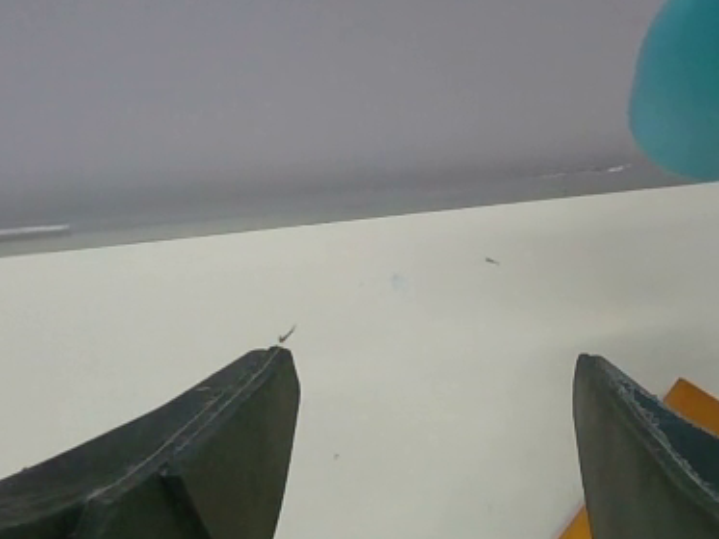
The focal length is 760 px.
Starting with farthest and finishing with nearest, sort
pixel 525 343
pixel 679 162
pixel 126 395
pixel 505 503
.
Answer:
pixel 525 343 > pixel 126 395 > pixel 505 503 > pixel 679 162

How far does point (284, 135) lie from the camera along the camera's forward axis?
643 millimetres

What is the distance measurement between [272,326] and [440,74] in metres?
0.250

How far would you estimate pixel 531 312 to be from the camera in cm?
59.2

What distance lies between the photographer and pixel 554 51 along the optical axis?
2.066ft

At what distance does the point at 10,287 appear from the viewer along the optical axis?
0.592 meters

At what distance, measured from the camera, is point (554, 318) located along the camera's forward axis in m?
0.590

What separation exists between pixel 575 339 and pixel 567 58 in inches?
9.73

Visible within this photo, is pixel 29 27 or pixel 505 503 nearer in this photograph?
pixel 505 503

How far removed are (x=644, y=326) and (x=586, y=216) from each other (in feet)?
0.454

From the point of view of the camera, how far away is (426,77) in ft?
2.057

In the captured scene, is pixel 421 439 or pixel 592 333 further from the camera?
pixel 592 333

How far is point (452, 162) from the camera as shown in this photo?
700 millimetres

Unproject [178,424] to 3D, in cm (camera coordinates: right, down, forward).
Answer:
(-2.4, 2.1, 10.6)

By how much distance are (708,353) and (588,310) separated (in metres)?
0.100

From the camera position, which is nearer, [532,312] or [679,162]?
[679,162]

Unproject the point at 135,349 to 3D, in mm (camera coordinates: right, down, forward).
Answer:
(-156, 57, 554)

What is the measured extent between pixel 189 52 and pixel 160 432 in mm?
512

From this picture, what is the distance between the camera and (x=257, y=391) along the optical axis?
0.420 ft

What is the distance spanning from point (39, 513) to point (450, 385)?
0.479m

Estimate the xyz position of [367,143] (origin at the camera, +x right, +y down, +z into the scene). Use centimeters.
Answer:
(0.8, -11.0, 66.6)

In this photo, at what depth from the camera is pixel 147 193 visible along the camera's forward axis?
65.9cm

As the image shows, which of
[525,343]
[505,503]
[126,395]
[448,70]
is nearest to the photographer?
[505,503]
